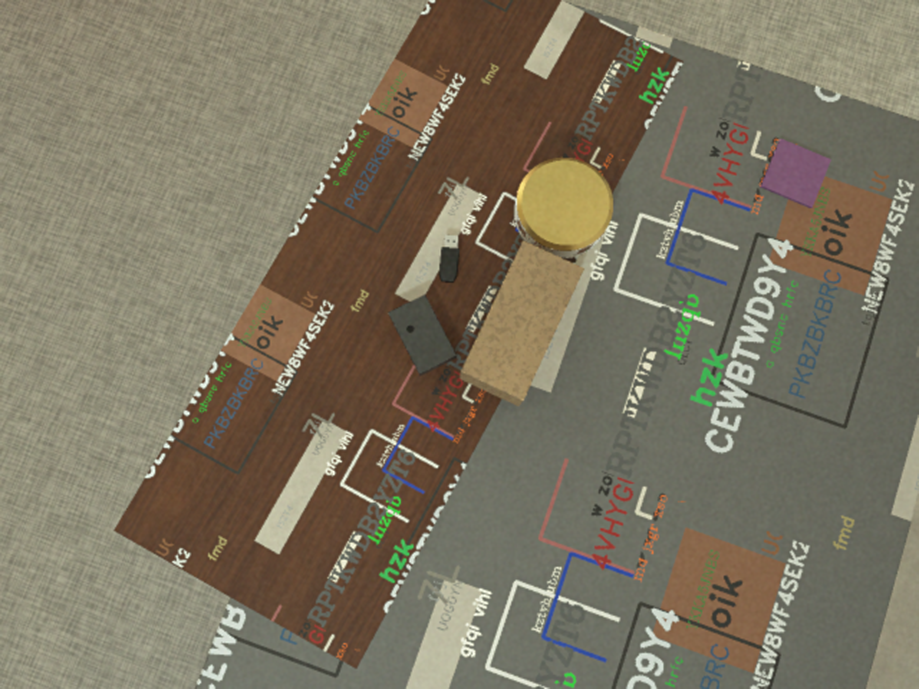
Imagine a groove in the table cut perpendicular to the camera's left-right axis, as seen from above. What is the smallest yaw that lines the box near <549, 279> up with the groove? 21°
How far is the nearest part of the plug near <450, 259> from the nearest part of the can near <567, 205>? 2.1 inches
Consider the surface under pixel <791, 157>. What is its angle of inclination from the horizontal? 0°
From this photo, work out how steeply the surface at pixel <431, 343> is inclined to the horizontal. 0°
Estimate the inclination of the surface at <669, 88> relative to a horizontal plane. 2°
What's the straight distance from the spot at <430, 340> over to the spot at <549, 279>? 4.6 inches
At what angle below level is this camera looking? 81°
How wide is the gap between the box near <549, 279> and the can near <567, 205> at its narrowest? 0.4 inches
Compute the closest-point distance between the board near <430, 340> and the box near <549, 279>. 0.4 inches
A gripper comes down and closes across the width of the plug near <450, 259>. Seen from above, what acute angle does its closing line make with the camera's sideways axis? 1°
